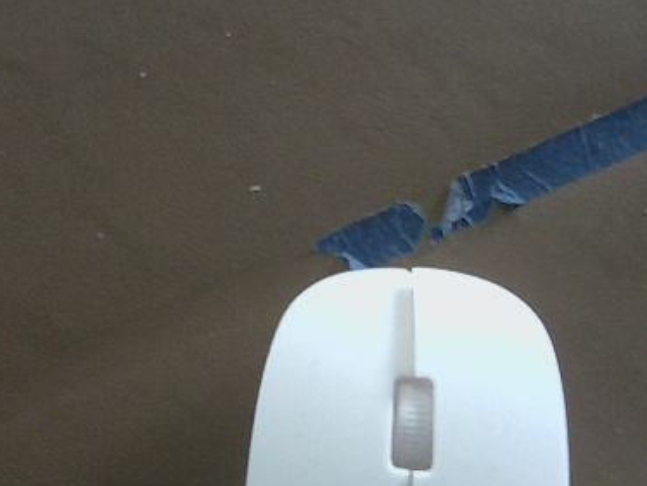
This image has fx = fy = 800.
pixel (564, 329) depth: 0.161 meters
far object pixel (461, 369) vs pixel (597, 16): pixel (597, 16)
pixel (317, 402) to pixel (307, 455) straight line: 0.008 meters
